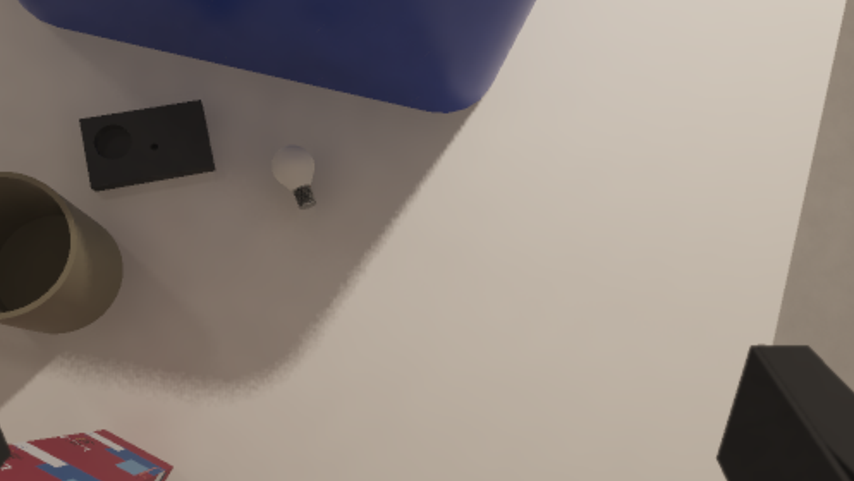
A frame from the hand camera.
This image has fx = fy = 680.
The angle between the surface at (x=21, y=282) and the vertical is 90 degrees.
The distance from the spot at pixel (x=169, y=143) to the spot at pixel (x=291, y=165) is 8.1 cm.
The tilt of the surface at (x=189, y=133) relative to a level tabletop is 0 degrees.
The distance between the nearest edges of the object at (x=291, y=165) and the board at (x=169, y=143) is 3.7 cm.
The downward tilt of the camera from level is 75 degrees.
